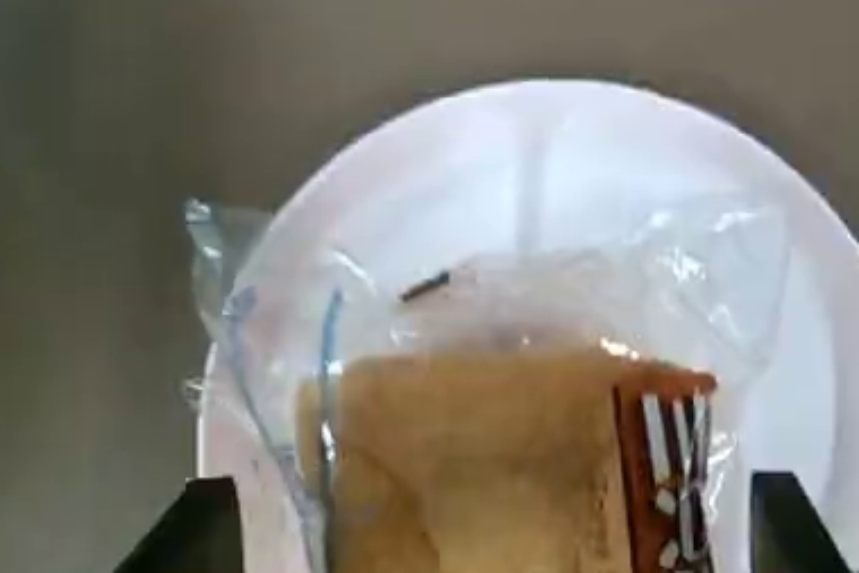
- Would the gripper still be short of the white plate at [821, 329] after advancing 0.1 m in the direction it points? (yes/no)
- no
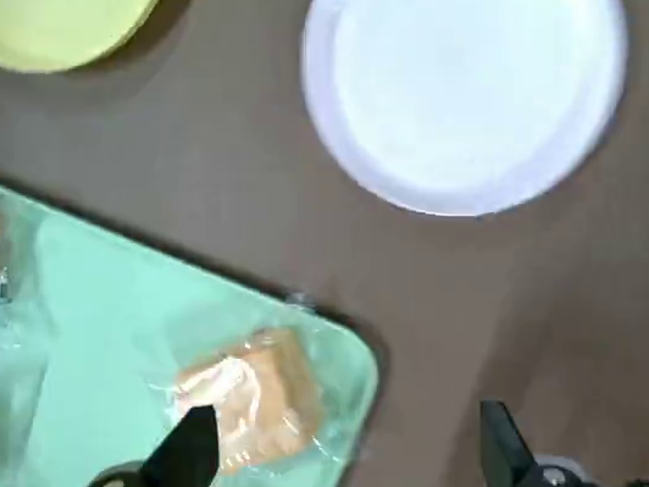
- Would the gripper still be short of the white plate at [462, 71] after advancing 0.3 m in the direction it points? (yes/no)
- no
